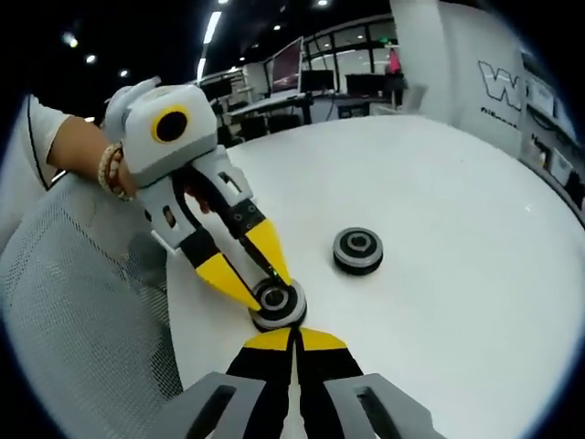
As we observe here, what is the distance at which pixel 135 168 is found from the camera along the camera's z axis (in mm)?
92

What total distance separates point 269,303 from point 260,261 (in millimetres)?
30

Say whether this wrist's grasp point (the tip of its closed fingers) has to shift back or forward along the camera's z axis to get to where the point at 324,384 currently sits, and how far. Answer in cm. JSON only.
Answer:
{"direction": "back", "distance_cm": 7.5}

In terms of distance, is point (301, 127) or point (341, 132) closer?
point (341, 132)

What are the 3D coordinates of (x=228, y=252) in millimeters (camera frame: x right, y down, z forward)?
(-70, 23, 196)

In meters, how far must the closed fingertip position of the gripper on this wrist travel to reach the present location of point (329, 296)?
0.031

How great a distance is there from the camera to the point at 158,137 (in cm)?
9.3

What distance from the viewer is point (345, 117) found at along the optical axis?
1.839 m

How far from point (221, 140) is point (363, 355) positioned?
385.7cm

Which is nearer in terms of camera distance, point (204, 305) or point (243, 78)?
point (204, 305)

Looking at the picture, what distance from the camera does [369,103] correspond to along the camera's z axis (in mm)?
1737

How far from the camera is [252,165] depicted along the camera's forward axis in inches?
14.65

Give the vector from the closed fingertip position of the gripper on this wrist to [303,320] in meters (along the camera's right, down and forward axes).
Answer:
(0.002, 0.003, 0.005)

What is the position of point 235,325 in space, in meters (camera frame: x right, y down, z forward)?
(-0.048, 0.074, 0.136)

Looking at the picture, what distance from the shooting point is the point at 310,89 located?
2.118 m

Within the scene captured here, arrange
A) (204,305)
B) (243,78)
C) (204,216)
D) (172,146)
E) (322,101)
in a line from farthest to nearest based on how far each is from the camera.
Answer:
1. (243,78)
2. (322,101)
3. (204,216)
4. (204,305)
5. (172,146)

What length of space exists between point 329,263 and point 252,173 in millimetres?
246

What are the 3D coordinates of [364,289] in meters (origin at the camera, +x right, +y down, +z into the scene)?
(0.055, 0.046, 0.142)

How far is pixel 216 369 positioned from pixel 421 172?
1.235ft

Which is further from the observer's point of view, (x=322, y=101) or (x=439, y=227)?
(x=322, y=101)

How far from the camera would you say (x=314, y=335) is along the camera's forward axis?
0.093 m

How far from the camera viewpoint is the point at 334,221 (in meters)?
0.208

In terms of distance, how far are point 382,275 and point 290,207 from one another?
0.139m

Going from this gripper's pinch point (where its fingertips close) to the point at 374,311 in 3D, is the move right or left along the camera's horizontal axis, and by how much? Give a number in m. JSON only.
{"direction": "right", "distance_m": 0.055}

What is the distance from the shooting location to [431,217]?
0.188 m

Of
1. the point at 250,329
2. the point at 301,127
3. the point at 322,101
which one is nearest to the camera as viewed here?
the point at 250,329

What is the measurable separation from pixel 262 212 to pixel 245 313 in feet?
0.435
